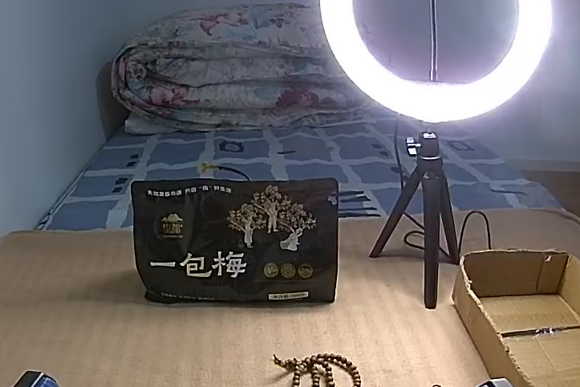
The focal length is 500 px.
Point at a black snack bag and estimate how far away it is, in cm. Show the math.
Pixel: (207, 238)
Edges: (134, 240), (338, 240)
Size in the image = 338 - 134 = 204 px
True size ≈ 23.4 cm
Distance = focal length * true size / size in the image = 500 * 23.4 / 204 = 57.4 cm
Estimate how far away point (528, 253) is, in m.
0.545
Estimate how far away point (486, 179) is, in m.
0.964
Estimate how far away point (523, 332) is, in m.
0.496
